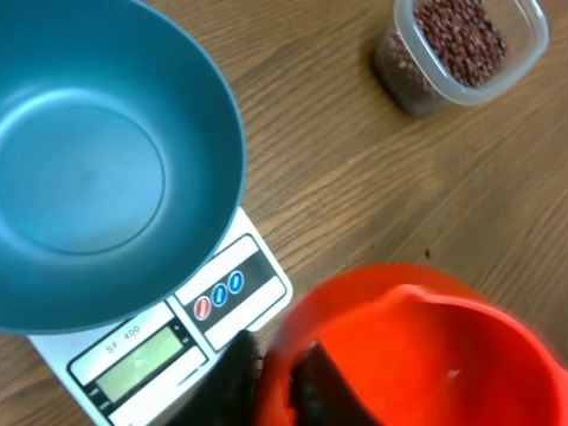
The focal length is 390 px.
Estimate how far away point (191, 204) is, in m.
0.233
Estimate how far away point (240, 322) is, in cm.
27.0
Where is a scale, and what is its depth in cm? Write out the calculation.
Position in the image: (128, 366)
Edges: (70, 391), (278, 264)
Apparent size = √((278 - 70)² + (391 - 264)²) = 244 px
Real size ≈ 15.2 cm
Depth = focal length × real size / apparent size = 390 × 15.2 / 244 = 24.3 cm
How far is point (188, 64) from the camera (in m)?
0.211
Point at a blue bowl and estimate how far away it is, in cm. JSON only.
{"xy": [72, 135], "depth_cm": 23.1}
